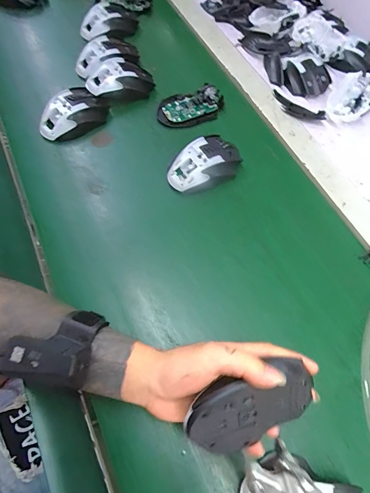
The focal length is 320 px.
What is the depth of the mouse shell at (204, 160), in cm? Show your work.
Endpoints: (166, 180), (237, 149)
Actual size ≈ 11.6 cm
Size in pixels = √((237 - 166)² + (180 - 149)²) = 77 px
Depth = focal length · actual size / size in pixels = 320 · 11.6 / 77 = 48.2 cm
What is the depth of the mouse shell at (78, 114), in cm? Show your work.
Endpoints: (41, 135), (106, 101)
Actual size ≈ 11.8 cm
Size in pixels = √((106 - 41)² + (135 - 101)²) = 73 px
Depth = focal length · actual size / size in pixels = 320 · 11.8 / 73 = 51.7 cm
